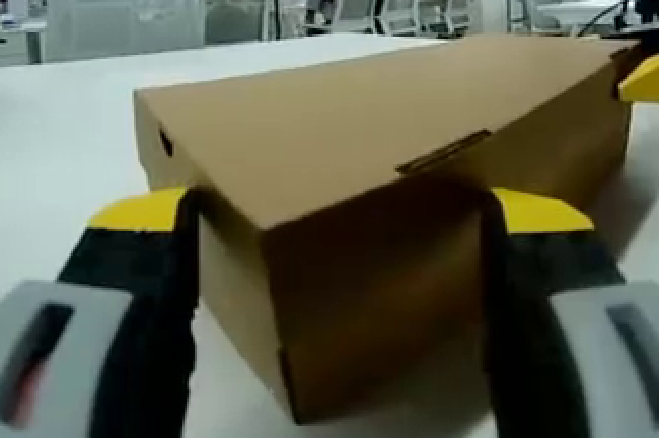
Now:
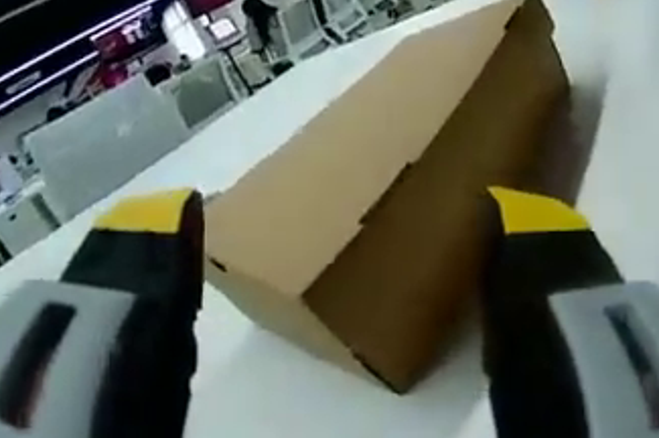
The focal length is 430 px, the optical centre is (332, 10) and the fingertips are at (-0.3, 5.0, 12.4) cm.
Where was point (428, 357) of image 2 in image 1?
[350, 398]
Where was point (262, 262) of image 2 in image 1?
[229, 164]
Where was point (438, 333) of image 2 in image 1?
[381, 372]
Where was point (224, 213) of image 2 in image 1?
[209, 98]
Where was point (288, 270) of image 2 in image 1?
[260, 197]
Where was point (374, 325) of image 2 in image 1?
[318, 330]
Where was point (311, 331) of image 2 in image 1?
[247, 297]
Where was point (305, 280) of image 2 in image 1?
[277, 216]
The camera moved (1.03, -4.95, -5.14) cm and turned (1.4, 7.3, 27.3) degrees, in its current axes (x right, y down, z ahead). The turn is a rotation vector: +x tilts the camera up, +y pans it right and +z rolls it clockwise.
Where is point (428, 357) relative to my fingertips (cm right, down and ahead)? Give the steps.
In image 1: (350, 398)
Lens distortion: too large to triangulate
Depth by eye ≈ 16.0 cm
Right of the camera ≈ 4.9 cm
Down from the camera ≈ 17.6 cm
From the fingertips = (right, down, depth) - fingertips = (4.9, 17.6, 16.0) - (-0.3, 5.0, 12.4) = (5.2, 12.6, 3.6) cm
Would closing now pinch that exact spot? no
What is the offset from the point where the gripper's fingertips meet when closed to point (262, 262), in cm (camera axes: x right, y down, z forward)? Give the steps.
In image 1: (229, 164)
Lens distortion: too large to triangulate
Depth by eye ≈ 16.5 cm
Right of the camera ≈ -3.1 cm
Down from the camera ≈ 11.2 cm
From the fingertips = (right, down, depth) - fingertips = (-3.1, 11.2, 16.5) - (-0.3, 5.0, 12.4) = (-2.8, 6.2, 4.1) cm
Would closing now pinch that exact spot? no
